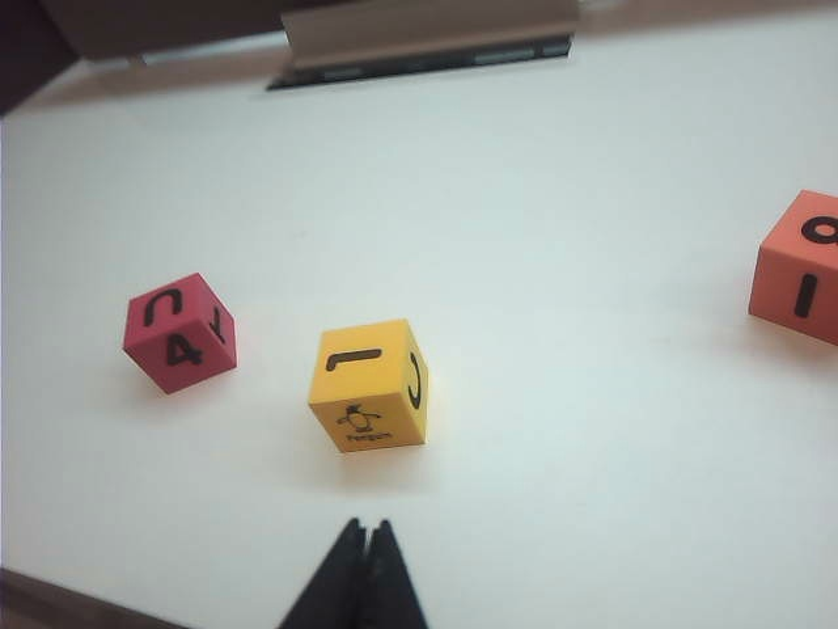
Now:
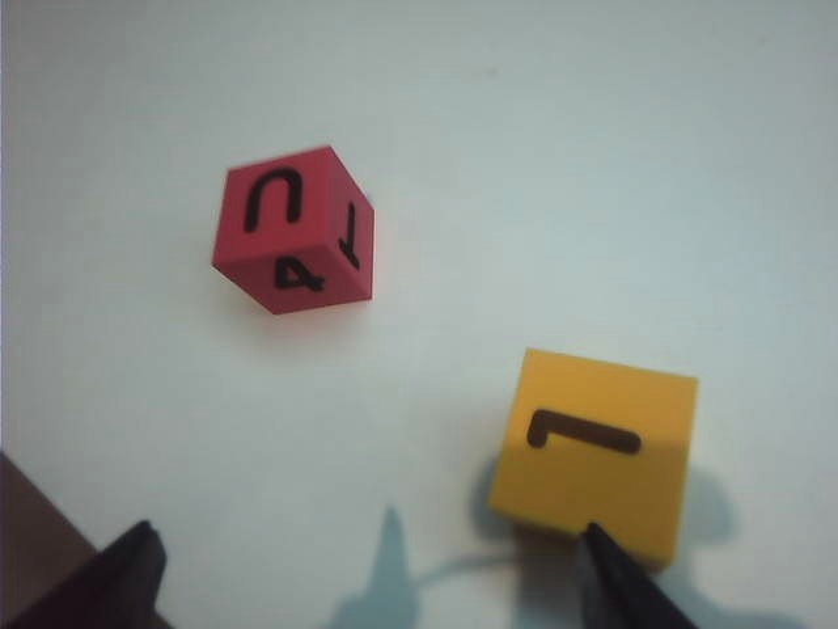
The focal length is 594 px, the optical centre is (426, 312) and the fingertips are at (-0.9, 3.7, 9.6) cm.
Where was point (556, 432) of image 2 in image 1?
[340, 361]
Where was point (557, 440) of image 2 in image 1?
[341, 364]
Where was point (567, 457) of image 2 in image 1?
[347, 370]
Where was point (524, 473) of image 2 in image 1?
[325, 383]
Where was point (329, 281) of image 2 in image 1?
[205, 353]
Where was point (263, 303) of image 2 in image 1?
[160, 384]
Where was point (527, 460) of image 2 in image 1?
[326, 377]
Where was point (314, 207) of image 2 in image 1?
[191, 302]
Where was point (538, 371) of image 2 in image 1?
[329, 339]
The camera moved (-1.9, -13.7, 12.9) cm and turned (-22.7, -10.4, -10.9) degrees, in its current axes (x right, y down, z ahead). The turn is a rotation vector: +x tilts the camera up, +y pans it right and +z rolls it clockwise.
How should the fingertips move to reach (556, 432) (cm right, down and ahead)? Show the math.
In image 1: (340, 361)
Lens distortion: small
Without the rotation = (340, 361) rotated by (22.7, 10.4, 10.9) degrees = (463, 113)
Disparity in y = 113 − 432 = -319 px
Pixels from centre = 113 − 312 = -199 px
Depth = (focal length × move down − pixels from centre × move ahead) / disparity = (594 × (-13.7) − (-199) × 12.9) / (-319) = (-8137.8 − (-2567.1)) / (-319) = -5570.7 / (-319) = 17.5 cm
Right of the camera = (x − centre x) × depth / focal length = (556 − 426) × 17.5 / 594 = 3.8 cm
Down from the camera = (y − centre y) × depth / focal length = (432 − 312) × 17.5 / 594 = 3.5 cm
Offset = (right, down, depth) − fingertips = (3.8, 3.5, 17.5) − (-0.9, 3.7, 9.6) = (4.7, -0.2, 7.9) cm
Between the fingers? no
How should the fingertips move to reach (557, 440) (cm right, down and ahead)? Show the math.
In image 1: (341, 364)
Lens distortion: small
Without the rotation = (341, 364) rotated by (22.7, 10.4, 10.9) degrees = (463, 116)
Disparity in y = 116 − 440 = -324 px
Pixels from centre = 116 − 312 = -196 px
Depth = (focal length × move down − pixels from centre × move ahead) / disparity = (594 × (-13.7) − (-196) × 12.9) / (-324) = (-8137.8 − (-2528.4)) / (-324) = -5609.4 / (-324) = 17.3 cm
Right of the camera = (x − centre x) × depth / focal length = (557 − 426) × 17.3 / 594 = 3.8 cm
Down from the camera = (y − centre y) × depth / focal length = (440 − 312) × 17.3 / 594 = 3.7 cm
Offset = (right, down, depth) − fingertips = (3.8, 3.7, 17.3) − (-0.9, 3.7, 9.6) = (4.7, 0.0, 7.7) cm
Between the fingers? no
